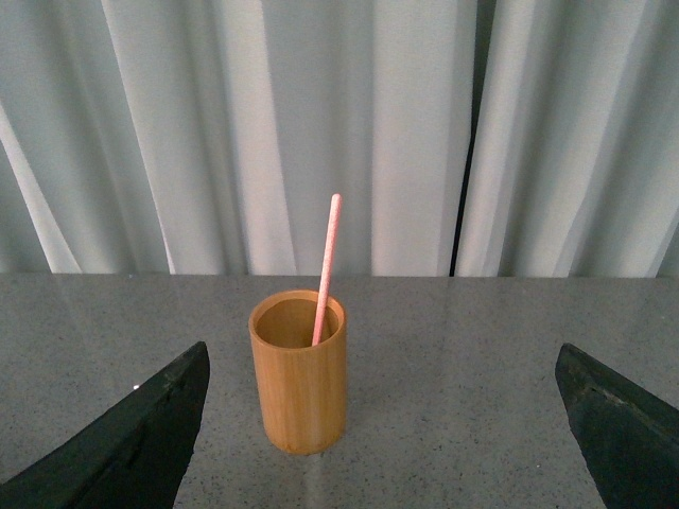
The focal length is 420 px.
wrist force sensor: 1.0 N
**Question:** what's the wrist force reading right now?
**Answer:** 1.0 N

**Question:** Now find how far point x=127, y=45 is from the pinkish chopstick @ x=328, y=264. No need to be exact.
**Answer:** 14 in

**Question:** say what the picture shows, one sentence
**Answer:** A gripper's two dark fingers are on either side of the view, with a cup holding a pink stick on a grey surface in front of a curtain.

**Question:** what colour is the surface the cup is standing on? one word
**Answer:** Grey

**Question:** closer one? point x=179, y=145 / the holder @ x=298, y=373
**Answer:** The holder @ x=298, y=373

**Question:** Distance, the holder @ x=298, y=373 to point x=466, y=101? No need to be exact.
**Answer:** 16 in

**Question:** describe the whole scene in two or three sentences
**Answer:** An orange-brown cup stands on a speckled grey surface with a thin pink stick poking out of it. Pale grey curtains hang behind the surface. Two dark gripper fingers come in from the lower left and right edges.

